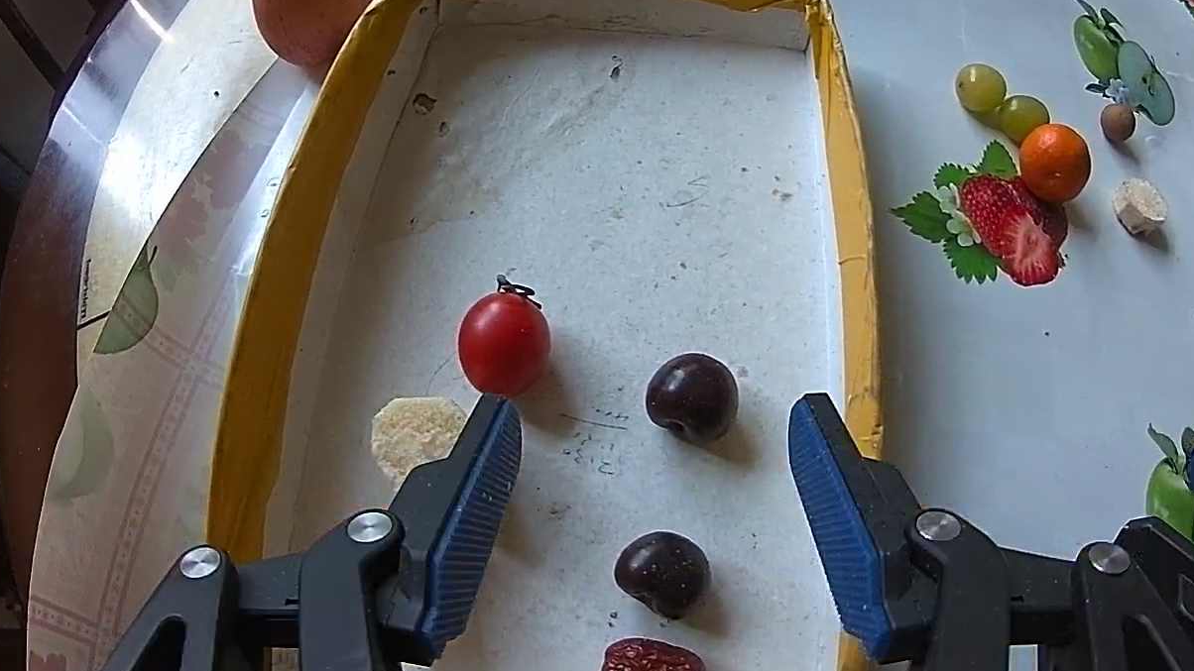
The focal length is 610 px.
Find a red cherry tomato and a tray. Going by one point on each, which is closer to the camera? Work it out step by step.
Red cherry tomato: at (504, 335), depth ≈ 18.0 cm
Tray: at (636, 134), depth ≈ 24.8 cm
Compare the depths: 18.0 < 24.8
Answer: red cherry tomato
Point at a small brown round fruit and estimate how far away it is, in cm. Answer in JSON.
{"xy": [1116, 116], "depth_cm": 25.4}
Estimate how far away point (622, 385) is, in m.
0.201
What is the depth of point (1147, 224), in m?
0.228
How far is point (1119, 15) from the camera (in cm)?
29.9
